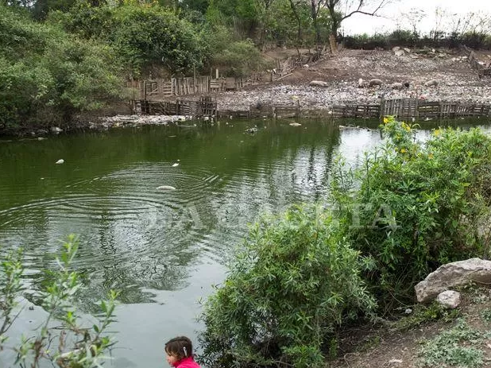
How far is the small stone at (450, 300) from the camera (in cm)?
587.1
